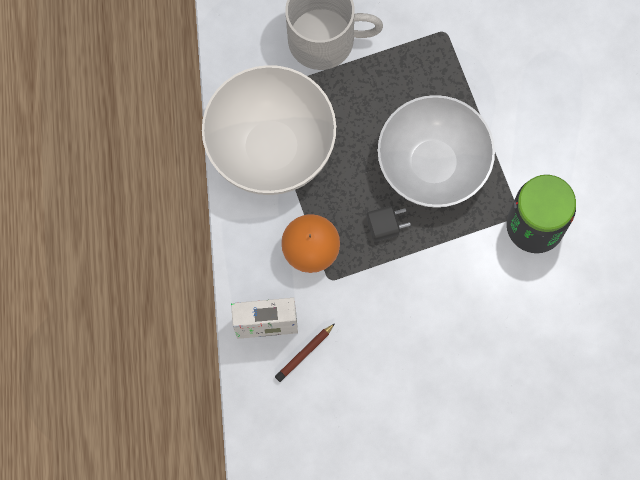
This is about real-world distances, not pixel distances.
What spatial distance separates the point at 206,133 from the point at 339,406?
1.232 ft

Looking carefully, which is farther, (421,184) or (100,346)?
(100,346)

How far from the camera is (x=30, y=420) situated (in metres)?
2.57

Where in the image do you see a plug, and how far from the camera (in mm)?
(384, 223), 1821 mm

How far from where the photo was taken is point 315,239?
5.814ft

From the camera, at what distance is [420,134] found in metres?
1.87

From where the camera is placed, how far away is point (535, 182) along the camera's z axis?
5.699 feet

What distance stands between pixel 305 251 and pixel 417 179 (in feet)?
0.61

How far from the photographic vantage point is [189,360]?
8.514ft

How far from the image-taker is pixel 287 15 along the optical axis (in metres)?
1.82

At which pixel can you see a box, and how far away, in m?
(264, 318), 1.733 m

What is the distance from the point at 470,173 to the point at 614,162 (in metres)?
0.19

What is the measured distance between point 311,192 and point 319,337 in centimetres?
18.9

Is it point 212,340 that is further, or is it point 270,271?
point 212,340

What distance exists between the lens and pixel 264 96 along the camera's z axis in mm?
1866

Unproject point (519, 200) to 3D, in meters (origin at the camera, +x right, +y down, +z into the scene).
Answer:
(0.237, -0.047, 1.733)

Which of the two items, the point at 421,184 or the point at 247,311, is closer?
the point at 247,311

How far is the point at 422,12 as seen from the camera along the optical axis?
1916 mm

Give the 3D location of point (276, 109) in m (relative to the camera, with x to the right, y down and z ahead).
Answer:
(-0.056, -0.167, 1.875)
